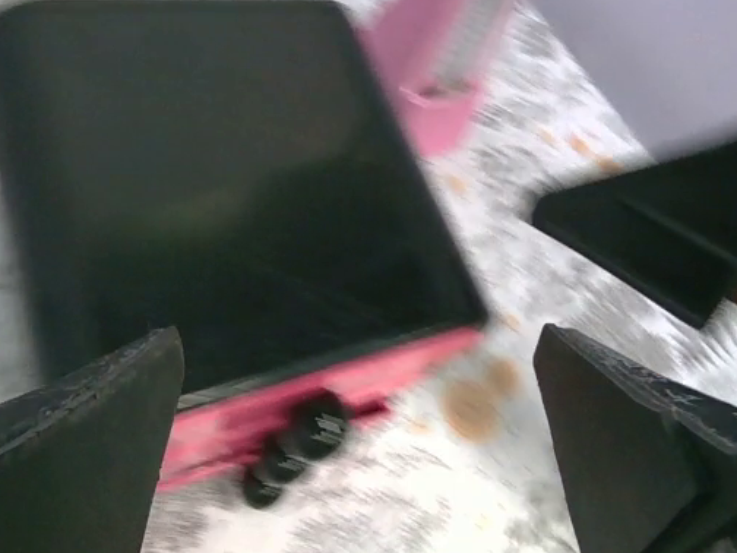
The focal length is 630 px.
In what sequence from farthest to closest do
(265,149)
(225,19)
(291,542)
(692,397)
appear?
(291,542) > (225,19) > (265,149) > (692,397)

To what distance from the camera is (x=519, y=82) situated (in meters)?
0.657

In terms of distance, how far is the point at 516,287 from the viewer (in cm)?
53.3

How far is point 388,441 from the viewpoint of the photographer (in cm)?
43.3

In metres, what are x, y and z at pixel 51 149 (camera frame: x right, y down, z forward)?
(-0.122, -0.049, 0.240)

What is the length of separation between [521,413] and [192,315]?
317mm

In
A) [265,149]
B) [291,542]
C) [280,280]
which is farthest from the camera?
[291,542]

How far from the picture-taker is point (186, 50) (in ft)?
0.927

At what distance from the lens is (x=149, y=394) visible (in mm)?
127

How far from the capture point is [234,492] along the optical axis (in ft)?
1.262

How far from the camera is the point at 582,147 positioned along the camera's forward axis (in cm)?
64.5

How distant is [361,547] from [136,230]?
0.259 meters

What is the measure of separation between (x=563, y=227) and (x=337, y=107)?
128 mm

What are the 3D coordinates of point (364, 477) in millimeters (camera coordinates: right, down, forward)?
(-3, 132, 416)

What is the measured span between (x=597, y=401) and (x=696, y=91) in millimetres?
688

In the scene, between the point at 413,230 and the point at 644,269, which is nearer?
the point at 644,269

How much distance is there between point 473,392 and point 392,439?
7.6 cm

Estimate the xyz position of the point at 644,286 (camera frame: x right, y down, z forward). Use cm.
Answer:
(9.5, 0.3, 21.5)

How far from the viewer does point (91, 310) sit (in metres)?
0.227

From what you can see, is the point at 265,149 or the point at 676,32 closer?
the point at 265,149

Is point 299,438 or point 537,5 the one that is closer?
point 299,438

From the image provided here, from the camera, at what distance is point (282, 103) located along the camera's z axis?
0.290 meters

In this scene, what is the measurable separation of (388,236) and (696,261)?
0.124m
